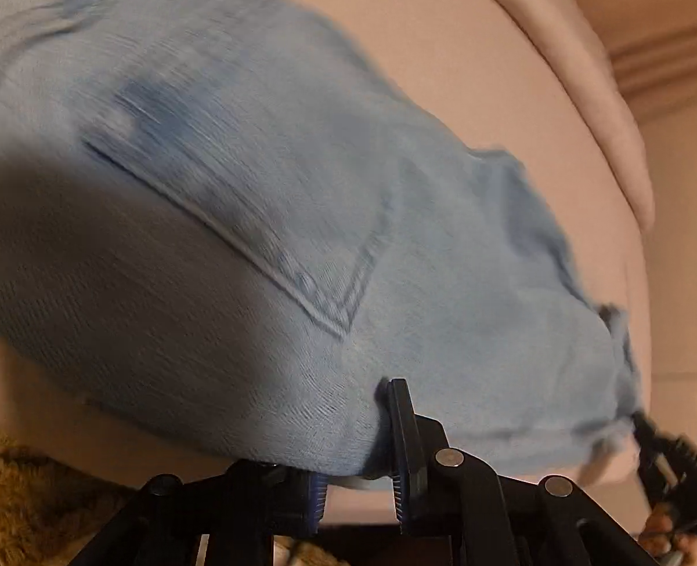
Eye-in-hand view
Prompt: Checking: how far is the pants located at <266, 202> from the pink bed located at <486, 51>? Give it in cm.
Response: 36 cm

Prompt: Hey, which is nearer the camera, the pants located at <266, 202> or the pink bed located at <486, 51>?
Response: the pants

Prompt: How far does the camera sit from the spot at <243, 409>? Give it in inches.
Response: 4 in

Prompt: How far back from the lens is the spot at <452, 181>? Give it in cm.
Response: 20 cm

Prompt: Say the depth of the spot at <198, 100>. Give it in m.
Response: 0.11 m

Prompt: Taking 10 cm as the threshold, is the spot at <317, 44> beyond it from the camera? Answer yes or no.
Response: yes

